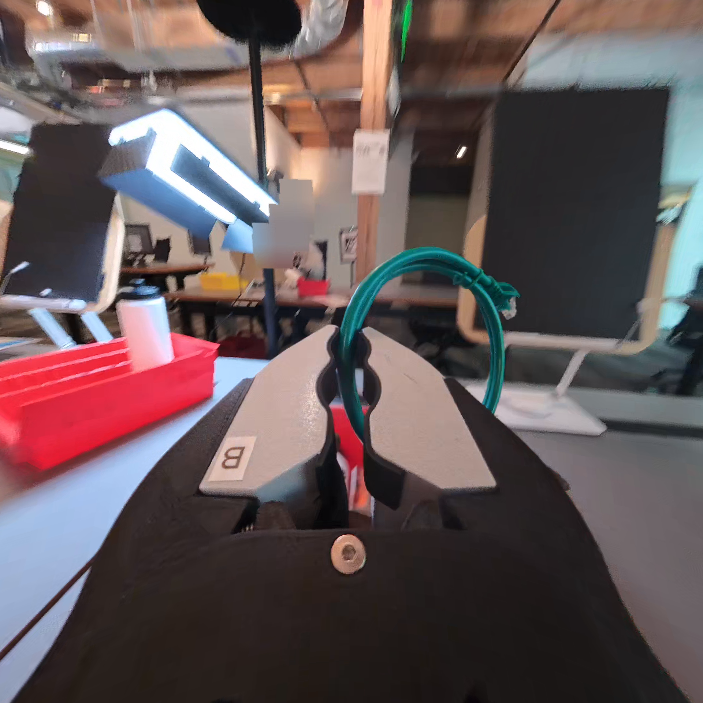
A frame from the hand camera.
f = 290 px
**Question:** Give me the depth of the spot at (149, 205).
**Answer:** about 64.4 cm

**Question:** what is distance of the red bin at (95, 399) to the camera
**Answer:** about 42.6 cm

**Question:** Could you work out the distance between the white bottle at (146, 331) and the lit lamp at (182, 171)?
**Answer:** about 29.5 cm

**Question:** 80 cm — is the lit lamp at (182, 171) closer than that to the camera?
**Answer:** yes

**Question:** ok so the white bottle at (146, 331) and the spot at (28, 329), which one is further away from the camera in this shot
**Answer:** the spot at (28, 329)

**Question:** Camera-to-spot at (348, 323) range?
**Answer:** about 12.8 cm

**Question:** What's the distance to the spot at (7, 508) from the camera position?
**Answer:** about 34.2 cm

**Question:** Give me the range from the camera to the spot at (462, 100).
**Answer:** about 488.6 cm

